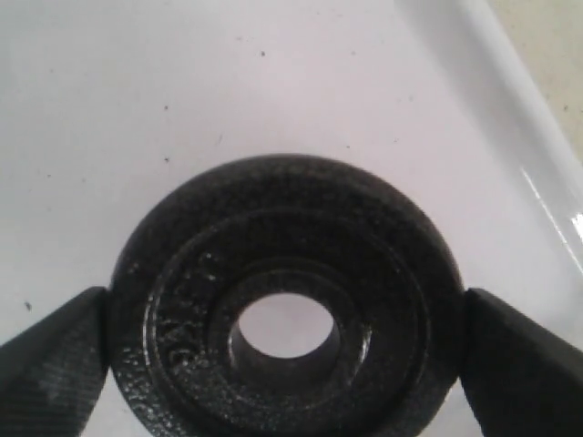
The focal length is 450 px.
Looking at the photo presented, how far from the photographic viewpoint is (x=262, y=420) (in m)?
0.06

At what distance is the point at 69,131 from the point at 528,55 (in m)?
0.15

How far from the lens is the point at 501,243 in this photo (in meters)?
0.17

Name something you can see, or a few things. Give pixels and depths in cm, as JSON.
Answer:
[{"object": "black plate", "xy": [182, 300], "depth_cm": 10.8}]

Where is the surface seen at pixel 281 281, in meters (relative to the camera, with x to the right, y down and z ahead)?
(-0.002, 0.019, 0.106)

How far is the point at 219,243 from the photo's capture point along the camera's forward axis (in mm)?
104

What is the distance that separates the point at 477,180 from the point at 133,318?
12.3 centimetres

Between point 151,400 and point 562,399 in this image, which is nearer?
point 562,399

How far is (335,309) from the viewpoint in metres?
0.11

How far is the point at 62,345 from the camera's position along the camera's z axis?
0.09m

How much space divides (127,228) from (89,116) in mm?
37

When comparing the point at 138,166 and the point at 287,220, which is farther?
the point at 138,166

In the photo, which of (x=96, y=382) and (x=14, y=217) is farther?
(x=14, y=217)

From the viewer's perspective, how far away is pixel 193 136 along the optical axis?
0.483 ft

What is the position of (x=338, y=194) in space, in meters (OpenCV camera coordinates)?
(0.011, -0.001, 0.101)

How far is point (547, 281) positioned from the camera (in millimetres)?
173

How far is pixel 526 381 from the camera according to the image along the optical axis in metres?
0.09

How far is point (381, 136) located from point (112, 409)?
136mm
